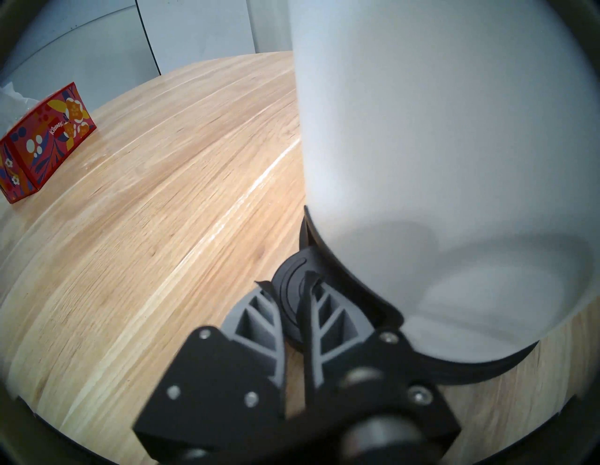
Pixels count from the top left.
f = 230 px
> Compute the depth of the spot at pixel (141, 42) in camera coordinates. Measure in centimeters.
Roughly 148.7 cm.
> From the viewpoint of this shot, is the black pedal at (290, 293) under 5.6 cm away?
No.
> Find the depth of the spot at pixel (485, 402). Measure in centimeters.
Somewhere near 8.4 cm.
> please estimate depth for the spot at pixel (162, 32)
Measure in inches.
55.8 in from the camera.
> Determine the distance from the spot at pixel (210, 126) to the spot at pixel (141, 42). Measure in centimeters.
213.3 cm
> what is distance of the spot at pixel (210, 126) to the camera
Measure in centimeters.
The spot at pixel (210, 126) sits about 31.9 cm away.
